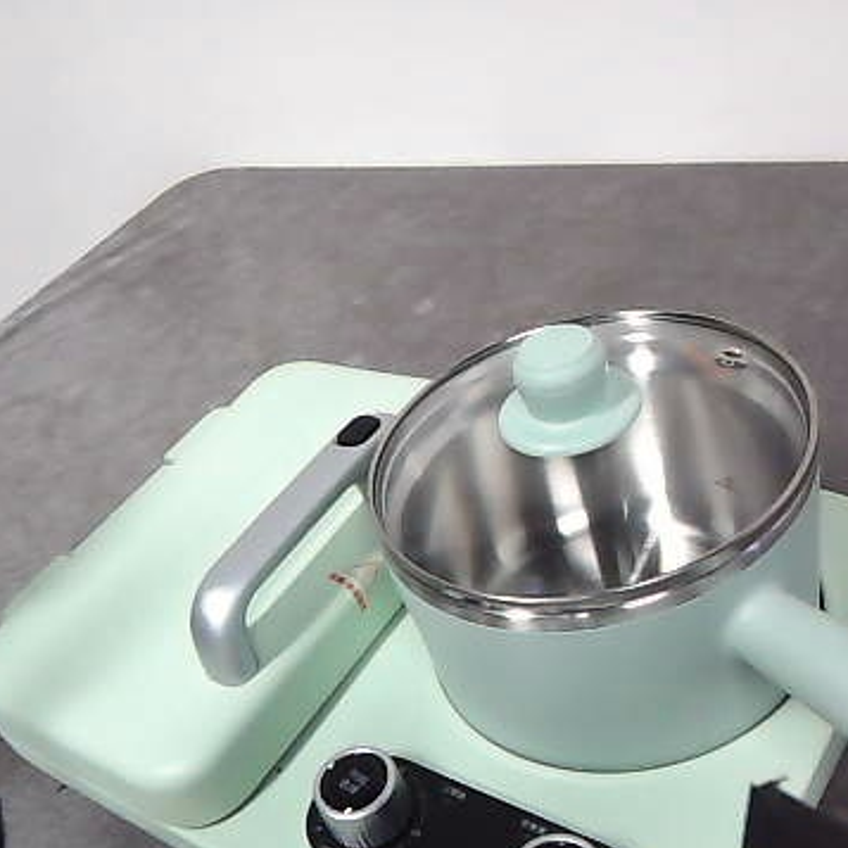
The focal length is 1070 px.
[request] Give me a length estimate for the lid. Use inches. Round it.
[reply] 6in
